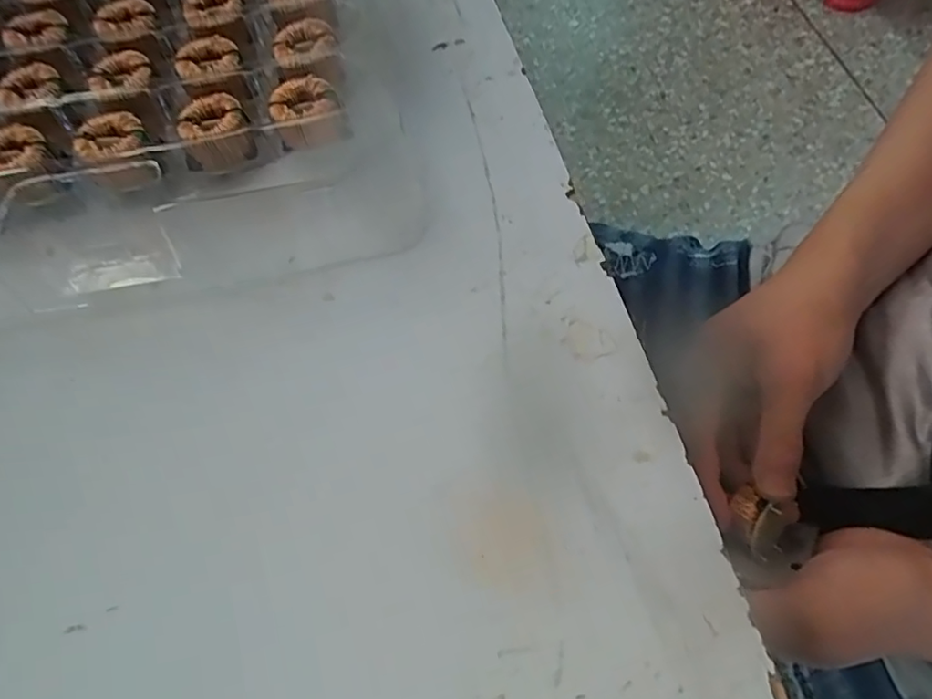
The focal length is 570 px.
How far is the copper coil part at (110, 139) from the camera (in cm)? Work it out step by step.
Opposite edges: (72, 144), (145, 130)
Actual span ≈ 2.8 cm
Apparent span = √((145 − 72)² + (144 − 130)²) = 74 px
Distance = focal length × actual span ÷ apparent span = 570 × 2.8 ÷ 74 = 21.6 cm
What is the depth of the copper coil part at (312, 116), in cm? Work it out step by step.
Opposite edges: (295, 77), (317, 146)
Actual span ≈ 2.8 cm
Apparent span = √((317 − 295)² + (146 − 77)²) = 72 px
Distance = focal length × actual span ÷ apparent span = 570 × 2.8 ÷ 72 = 22.2 cm
